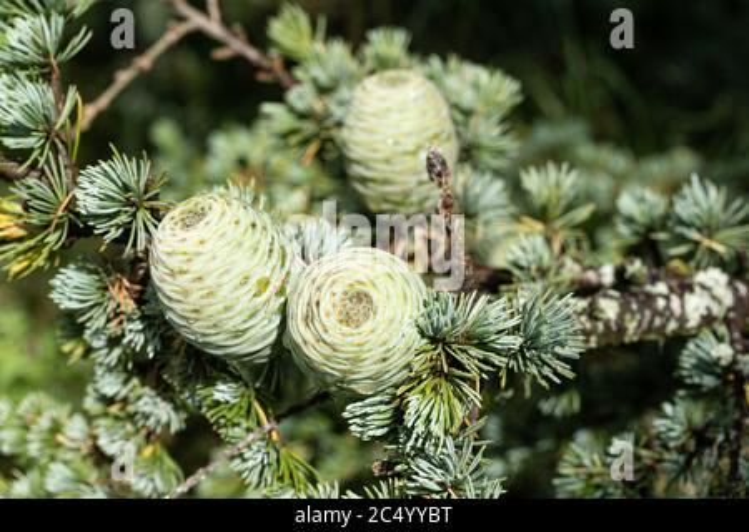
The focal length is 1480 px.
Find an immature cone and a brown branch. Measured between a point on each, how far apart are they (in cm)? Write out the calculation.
Immature cone: at (222, 275), depth ≈ 45.5 cm
Brown branch: at (135, 70), depth ≈ 62.2 cm
Offset across the image ≈ 10.1 cm
Depth offset = 62.2 - 45.5 = 16.7 cm
Total distance = sqrt(offset across the image^2 + depth offset^2) = sqrt(10.1^2 + 16.7^2) = 19.5 cm
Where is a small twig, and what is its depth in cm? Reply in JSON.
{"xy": [245, 443], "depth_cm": 49.0}
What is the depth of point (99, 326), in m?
0.505
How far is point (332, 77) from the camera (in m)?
0.620
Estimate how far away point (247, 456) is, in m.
0.497
